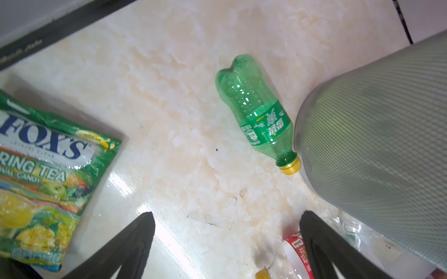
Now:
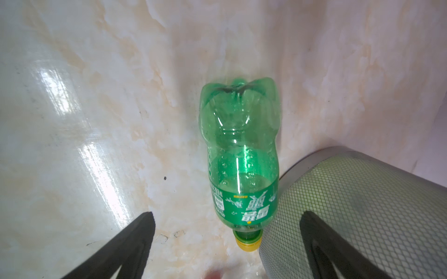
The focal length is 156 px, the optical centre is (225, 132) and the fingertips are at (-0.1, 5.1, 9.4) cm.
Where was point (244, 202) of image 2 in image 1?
[264, 121]
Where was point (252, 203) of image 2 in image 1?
[269, 119]
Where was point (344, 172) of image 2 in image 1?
[340, 87]
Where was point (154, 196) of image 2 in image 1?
[215, 166]
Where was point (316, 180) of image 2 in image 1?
[323, 104]
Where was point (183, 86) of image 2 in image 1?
[205, 88]
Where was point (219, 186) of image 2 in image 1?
[246, 121]
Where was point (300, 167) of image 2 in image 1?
[305, 107]
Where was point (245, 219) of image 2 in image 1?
[272, 133]
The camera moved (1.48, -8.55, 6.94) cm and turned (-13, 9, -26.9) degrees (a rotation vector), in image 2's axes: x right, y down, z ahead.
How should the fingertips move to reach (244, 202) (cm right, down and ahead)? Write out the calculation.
Match in image 1: (264, 121)
Lens distortion: small
Corrected for the turn = (264, 121) rotated by (13, -9, 26.9) degrees = (249, 100)
Disparity in y = 100 − 202 = -102 px
Pixels from centre = 100 − 132 = -32 px
Depth = (focal length × move down − pixels from centre × move ahead) ÷ disparity = (156 × (-8.55) − (-32) × 6.94) ÷ (-102) = (-1333.8 − (-222.08)) ÷ (-102) = -1111.72 ÷ (-102) = 10.9 cm
Right of the camera ≈ 1.3 cm
Down from the camera ≈ 4.6 cm
Offset = (right, down, depth) − fingertips = (1.3, 4.6, 10.9) − (-0.1, 5.1, 9.4) = (1.4, -0.5, 1.5) cm
Would the fingertips close on that exact spot? no
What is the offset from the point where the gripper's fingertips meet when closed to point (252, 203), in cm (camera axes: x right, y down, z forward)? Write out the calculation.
Match in image 1: (269, 119)
Lens distortion: small
Corrected for the turn = (269, 119) rotated by (13, -9, 26.9) degrees = (254, 100)
Disparity in y = 100 − 203 = -103 px
Pixels from centre = 100 − 132 = -32 px
Depth = (focal length × move down − pixels from centre × move ahead) ÷ disparity = (156 × (-8.55) − (-32) × 6.94) ÷ (-103) = (-1333.8 − (-222.08)) ÷ (-103) = -1111.72 ÷ (-103) = 10.8 cm
Right of the camera ≈ 1.8 cm
Down from the camera ≈ 4.6 cm
Offset = (right, down, depth) − fingertips = (1.8, 4.6, 10.8) − (-0.1, 5.1, 9.4) = (1.9, -0.5, 1.4) cm
Would the fingertips close on that exact spot? maybe
